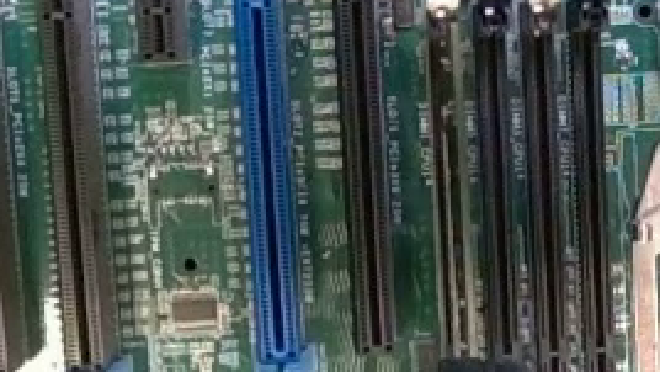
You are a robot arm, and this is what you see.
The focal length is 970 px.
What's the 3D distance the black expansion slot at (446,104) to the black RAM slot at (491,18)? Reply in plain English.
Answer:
Around 2 cm.
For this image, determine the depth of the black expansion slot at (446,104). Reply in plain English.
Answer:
It's roughly 21 cm from the lens.
